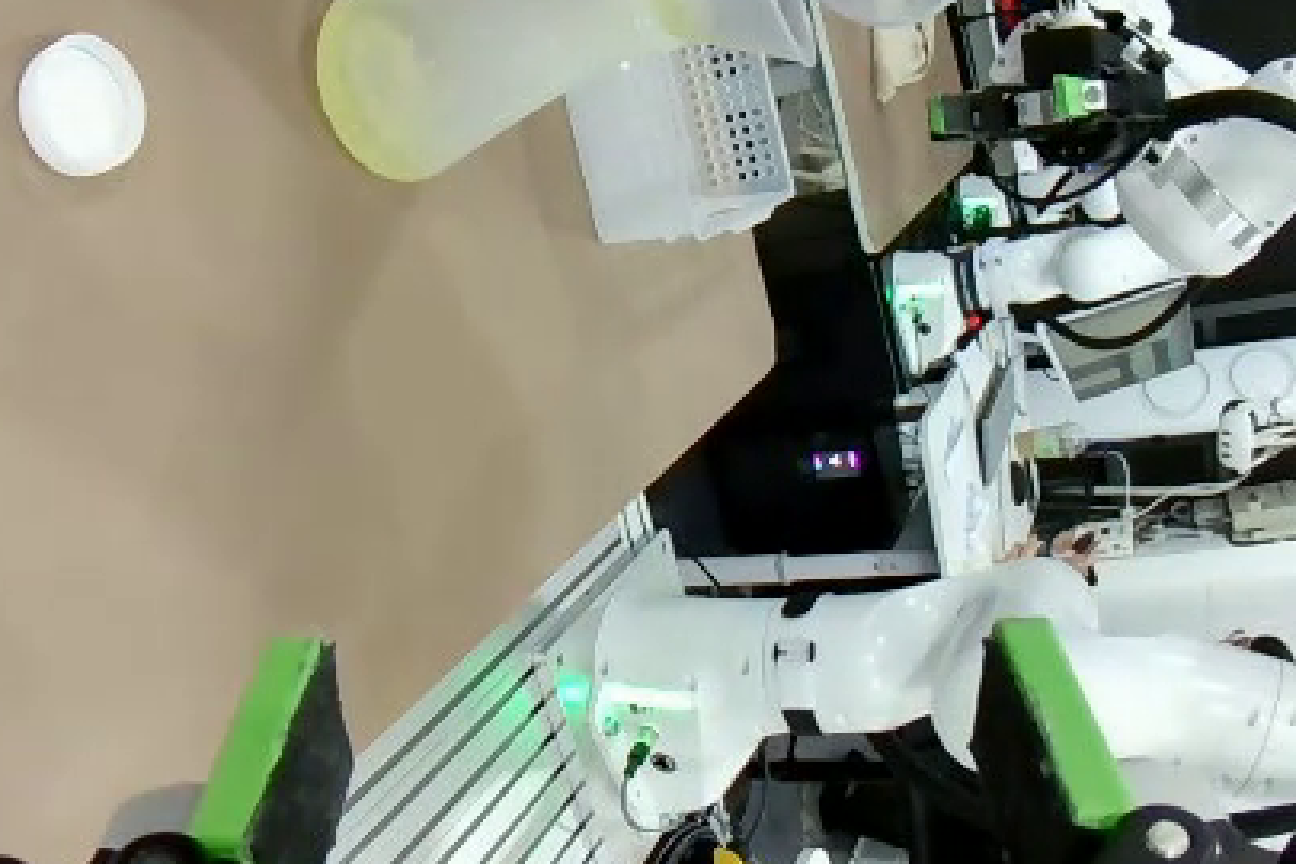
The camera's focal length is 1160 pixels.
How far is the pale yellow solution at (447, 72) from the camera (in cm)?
55.4
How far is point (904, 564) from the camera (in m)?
2.065
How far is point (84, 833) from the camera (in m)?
0.350
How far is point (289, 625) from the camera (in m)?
0.464
